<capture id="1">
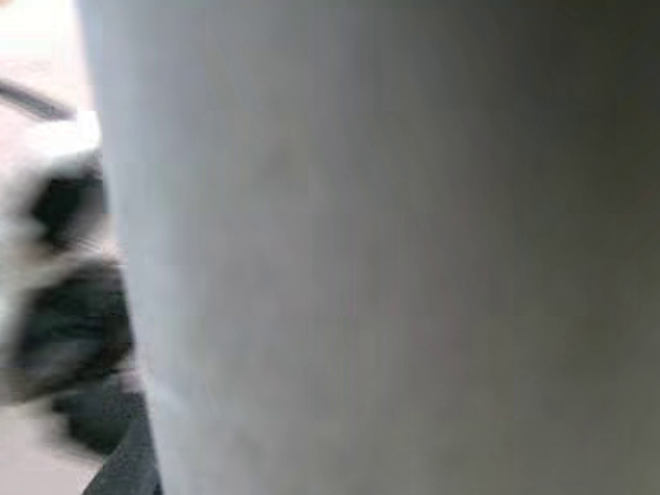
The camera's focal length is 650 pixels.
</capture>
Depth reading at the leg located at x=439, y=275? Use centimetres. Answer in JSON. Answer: {"value_cm": 4.5}
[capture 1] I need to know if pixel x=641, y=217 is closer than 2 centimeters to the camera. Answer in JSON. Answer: {"value": false}
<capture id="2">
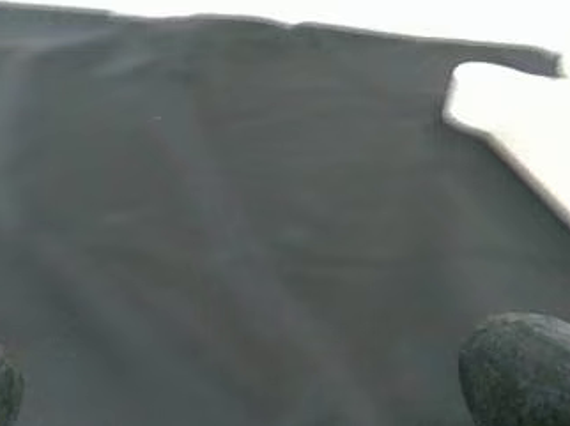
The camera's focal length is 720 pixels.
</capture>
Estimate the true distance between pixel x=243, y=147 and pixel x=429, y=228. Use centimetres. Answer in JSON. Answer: {"value_cm": 12.9}
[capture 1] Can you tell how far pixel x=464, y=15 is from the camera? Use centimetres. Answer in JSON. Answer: {"value_cm": 4.0}
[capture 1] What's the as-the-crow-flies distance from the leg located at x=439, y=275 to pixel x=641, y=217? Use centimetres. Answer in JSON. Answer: {"value_cm": 1.3}
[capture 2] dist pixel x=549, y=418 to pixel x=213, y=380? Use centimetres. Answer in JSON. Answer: {"value_cm": 20.0}
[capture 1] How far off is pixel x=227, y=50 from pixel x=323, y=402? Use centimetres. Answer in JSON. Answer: {"value_cm": 2.6}
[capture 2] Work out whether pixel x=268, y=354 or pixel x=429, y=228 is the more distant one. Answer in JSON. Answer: {"value": "pixel x=429, y=228"}
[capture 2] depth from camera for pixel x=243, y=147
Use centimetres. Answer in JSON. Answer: {"value_cm": 46.6}
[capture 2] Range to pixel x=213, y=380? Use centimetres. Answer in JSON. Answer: {"value_cm": 27.1}
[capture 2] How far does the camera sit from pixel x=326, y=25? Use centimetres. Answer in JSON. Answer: {"value_cm": 73.6}
